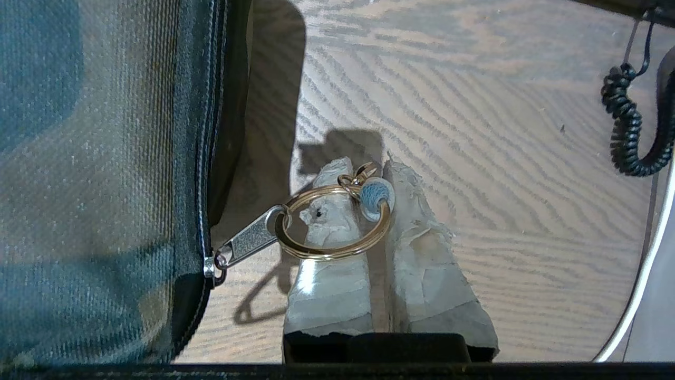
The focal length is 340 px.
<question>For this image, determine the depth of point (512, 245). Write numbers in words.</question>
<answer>thirty-one centimetres</answer>
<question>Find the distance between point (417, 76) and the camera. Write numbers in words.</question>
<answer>twenty-eight centimetres</answer>
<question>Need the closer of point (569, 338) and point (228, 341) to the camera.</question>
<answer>point (228, 341)</answer>
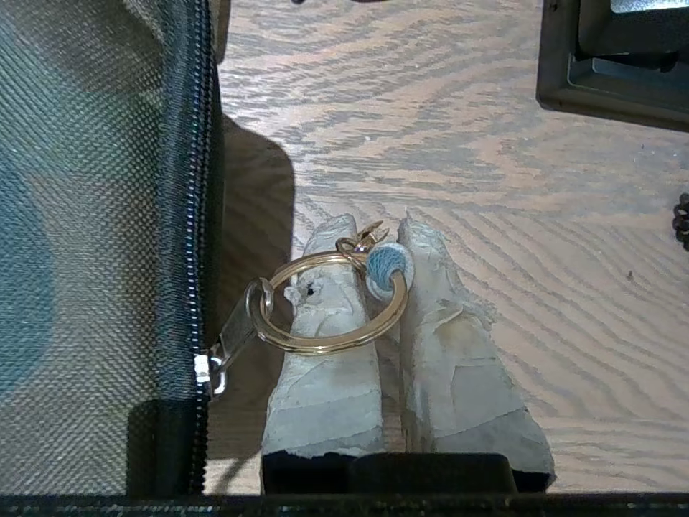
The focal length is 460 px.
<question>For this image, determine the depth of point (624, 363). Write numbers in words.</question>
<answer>thirty-two centimetres</answer>
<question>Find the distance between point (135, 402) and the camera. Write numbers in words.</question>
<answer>ten centimetres</answer>
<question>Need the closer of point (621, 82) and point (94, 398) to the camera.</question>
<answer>point (94, 398)</answer>
